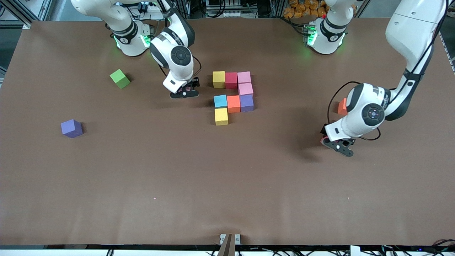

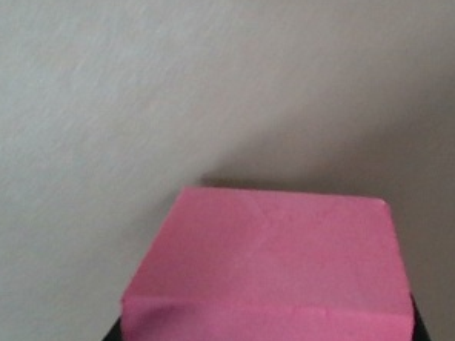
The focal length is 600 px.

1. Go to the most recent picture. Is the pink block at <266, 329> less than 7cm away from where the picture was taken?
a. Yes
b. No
b
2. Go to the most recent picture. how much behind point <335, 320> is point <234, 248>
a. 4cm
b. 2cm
b
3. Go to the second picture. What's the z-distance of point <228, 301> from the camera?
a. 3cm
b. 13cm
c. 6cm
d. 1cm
b
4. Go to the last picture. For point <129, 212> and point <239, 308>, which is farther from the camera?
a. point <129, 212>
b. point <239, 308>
a
